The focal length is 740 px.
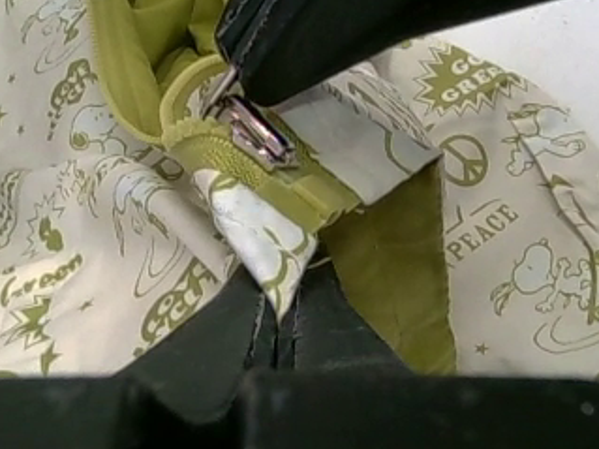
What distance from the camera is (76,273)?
1.077ft

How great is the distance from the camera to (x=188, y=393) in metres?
0.077

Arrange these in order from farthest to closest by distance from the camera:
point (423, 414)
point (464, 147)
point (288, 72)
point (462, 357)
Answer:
point (464, 147) > point (462, 357) > point (288, 72) > point (423, 414)

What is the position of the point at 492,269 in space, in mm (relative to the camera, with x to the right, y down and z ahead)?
(104, 24, 394)

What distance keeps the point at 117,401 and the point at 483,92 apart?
16.53 inches

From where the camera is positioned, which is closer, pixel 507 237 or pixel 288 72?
pixel 288 72

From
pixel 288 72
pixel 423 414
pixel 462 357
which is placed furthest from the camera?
pixel 462 357

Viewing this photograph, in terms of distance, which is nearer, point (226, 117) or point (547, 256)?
point (226, 117)

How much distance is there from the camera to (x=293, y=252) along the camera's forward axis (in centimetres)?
11.8

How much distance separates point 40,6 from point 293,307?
0.424 meters

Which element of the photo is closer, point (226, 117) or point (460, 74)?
point (226, 117)

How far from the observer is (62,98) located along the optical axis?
425 mm

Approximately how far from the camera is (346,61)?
13.4 centimetres

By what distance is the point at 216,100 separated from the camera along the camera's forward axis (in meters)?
0.135

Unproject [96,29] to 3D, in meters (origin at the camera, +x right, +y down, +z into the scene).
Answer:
(-0.114, -0.110, 0.412)

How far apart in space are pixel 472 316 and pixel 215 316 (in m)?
0.298

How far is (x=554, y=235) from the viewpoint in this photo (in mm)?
398

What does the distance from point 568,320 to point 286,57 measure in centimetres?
29.4

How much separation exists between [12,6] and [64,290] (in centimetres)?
25.2

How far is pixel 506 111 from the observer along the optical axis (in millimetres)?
432

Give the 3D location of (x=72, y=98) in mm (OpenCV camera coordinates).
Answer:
(-129, -72, 418)

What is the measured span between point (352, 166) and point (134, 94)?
27.7 cm

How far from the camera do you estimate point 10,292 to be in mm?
340
